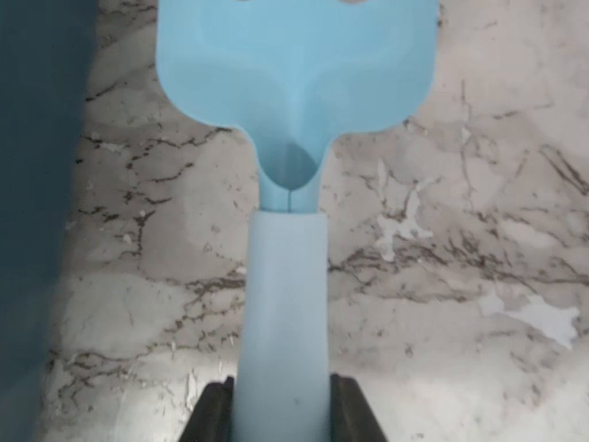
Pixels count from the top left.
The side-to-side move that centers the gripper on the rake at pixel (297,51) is 0.006m right.
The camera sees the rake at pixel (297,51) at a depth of 0.092m.
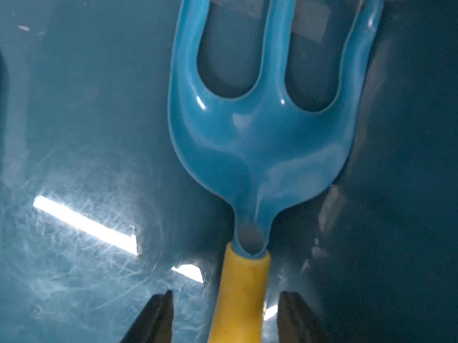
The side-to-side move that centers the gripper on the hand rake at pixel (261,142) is 0.015m right.
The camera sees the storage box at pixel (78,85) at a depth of 0.098m.
